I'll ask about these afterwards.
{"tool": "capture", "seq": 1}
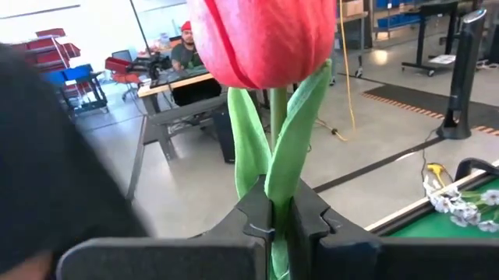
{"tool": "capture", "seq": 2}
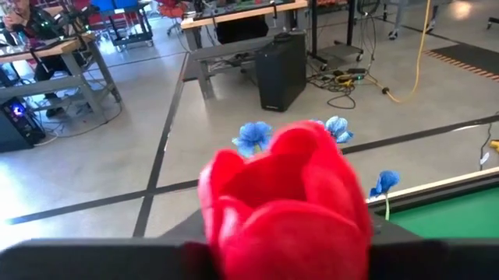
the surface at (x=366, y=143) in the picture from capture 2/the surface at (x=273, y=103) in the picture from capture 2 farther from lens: the surface at (x=273, y=103) in the picture from capture 2
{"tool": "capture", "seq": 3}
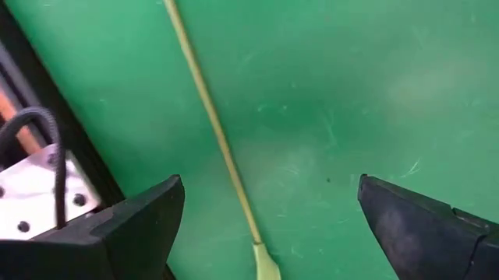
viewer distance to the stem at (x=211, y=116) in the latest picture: 0.16 metres
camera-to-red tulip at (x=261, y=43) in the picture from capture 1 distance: 0.07 metres
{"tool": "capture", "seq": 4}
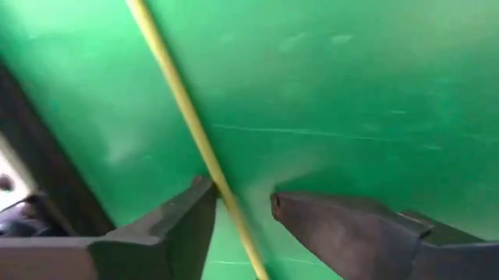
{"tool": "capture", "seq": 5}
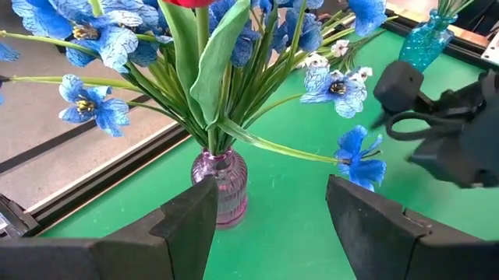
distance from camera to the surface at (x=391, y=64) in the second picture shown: 2.85 metres
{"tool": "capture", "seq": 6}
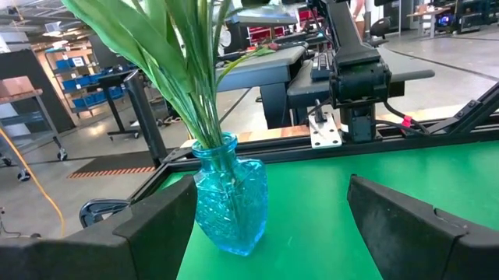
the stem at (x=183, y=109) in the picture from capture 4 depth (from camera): 0.09 metres
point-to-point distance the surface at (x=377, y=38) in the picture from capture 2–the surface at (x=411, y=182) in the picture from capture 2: 2.81 metres
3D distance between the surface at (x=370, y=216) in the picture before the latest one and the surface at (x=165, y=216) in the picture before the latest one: 0.06 metres
